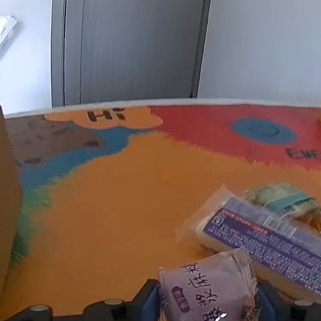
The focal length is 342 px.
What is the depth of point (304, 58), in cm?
113.2
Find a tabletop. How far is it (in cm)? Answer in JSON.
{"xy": [122, 199], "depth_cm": 29.1}
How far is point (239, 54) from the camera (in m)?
1.51
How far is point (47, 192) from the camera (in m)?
0.28
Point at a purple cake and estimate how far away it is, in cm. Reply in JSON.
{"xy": [201, 297], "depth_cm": 13.2}
